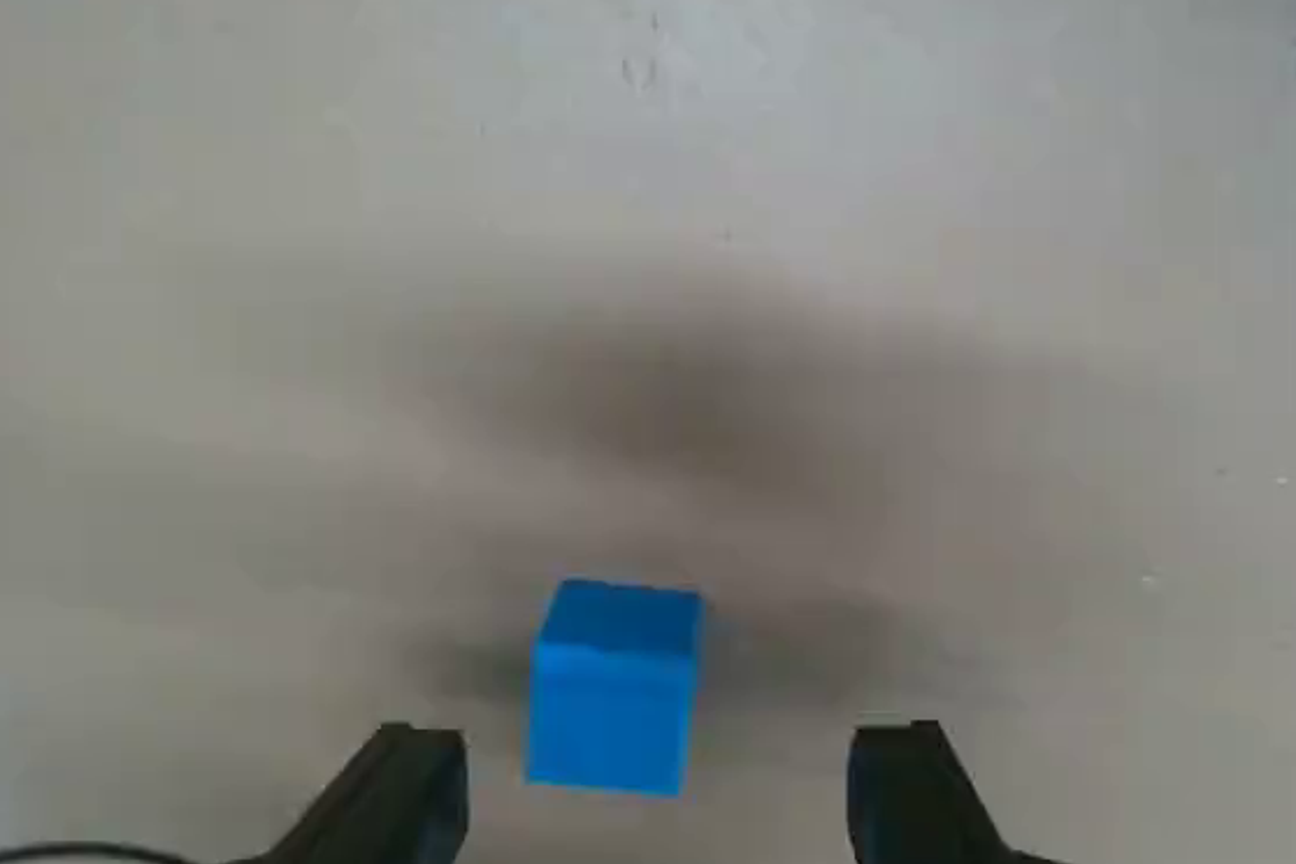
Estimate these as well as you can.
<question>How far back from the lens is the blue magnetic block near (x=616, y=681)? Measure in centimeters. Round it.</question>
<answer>about 19 cm</answer>
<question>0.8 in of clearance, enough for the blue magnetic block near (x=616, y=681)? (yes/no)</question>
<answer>no</answer>
